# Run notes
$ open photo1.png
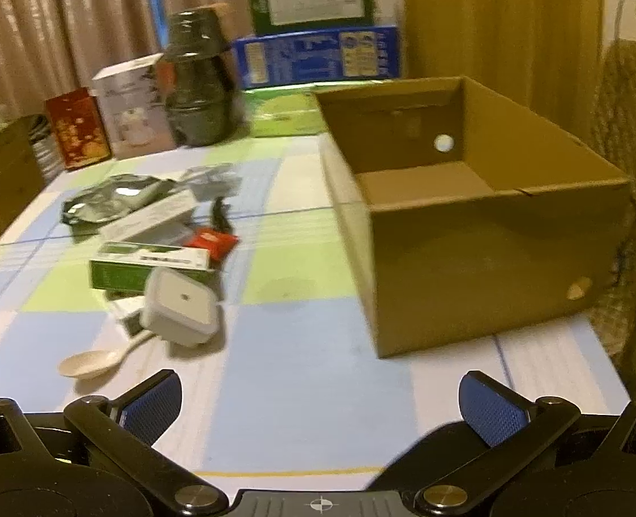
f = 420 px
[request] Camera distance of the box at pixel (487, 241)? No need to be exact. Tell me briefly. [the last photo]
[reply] Its depth is about 266 mm.
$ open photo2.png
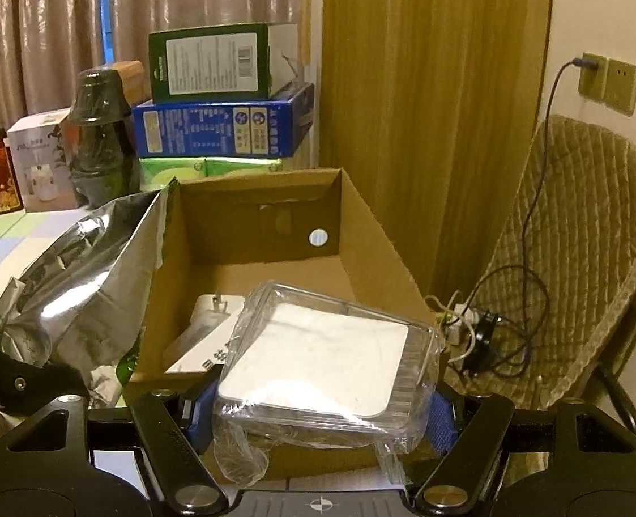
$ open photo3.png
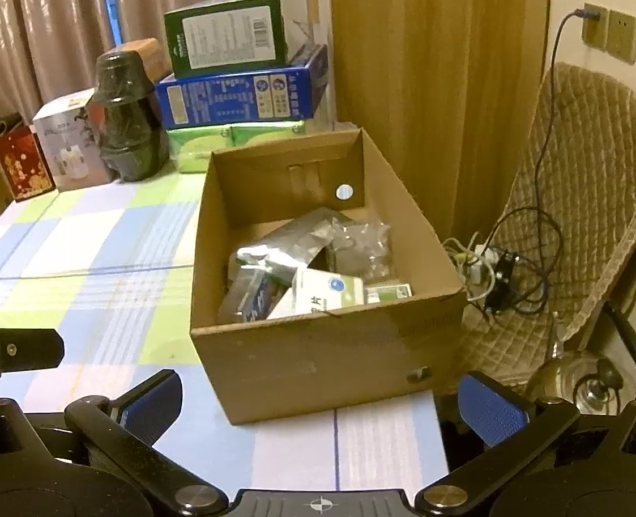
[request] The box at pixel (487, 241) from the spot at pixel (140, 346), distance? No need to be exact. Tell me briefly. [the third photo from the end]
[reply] About 304 mm apart.
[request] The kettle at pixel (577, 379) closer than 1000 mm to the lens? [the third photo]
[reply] yes
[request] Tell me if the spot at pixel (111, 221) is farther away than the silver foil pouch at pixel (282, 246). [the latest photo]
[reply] yes
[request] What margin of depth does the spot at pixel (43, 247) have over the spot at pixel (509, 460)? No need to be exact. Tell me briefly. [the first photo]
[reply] My estimate is 483 mm.
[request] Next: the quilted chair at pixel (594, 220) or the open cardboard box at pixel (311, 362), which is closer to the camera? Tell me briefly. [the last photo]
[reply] It looks like the open cardboard box is nearer.
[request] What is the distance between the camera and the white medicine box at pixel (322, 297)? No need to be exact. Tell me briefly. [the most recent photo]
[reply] Approximately 417 mm.
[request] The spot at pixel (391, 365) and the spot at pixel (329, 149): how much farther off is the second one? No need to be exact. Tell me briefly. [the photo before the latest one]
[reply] 754 mm, approximately.
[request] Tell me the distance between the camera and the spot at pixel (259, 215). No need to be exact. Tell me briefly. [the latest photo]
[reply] I'd say 620 mm.
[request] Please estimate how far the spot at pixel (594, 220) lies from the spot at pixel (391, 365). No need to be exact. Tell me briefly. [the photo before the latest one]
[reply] About 658 mm.
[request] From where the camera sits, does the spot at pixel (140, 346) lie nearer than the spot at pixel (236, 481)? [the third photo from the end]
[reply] no
